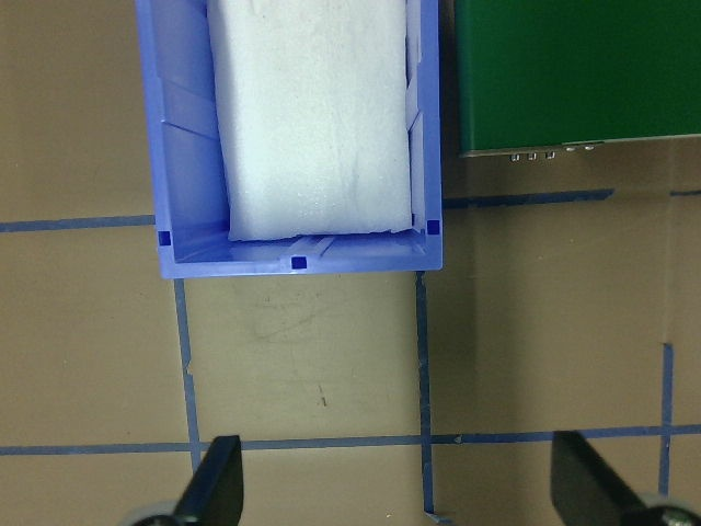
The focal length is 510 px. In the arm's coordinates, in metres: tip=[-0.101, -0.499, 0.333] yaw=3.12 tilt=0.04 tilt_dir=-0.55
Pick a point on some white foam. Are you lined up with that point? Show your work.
White foam: pixel (310, 71)
Where the gripper would land: (380, 290)
Offset right in the picture ≈ -0.057 m
Offset up in the picture ≈ 0.199 m
Picture right, in the arm's axes = (cos(yaw), sin(yaw)) = (cos(3.12), sin(3.12)) = (-1.000, 0.022)
Picture up, in the arm's axes = (-sin(yaw), cos(yaw)) = (-0.022, -1.000)
Move = offset right * picture right + offset up * picture up = -0.057 * (-1.000, 0.022) + 0.199 * (-0.022, -1.000) = (0.053, -0.200) m
New position = tip + move = (-0.101, -0.499) + (0.053, -0.200) = (-0.048, -0.699) m
Distance to move = sqrt(0.053^2 + (-0.200)^2) = 0.207 m
Lined up (within 0.02 m)? 0.207 >= 0.02, so no
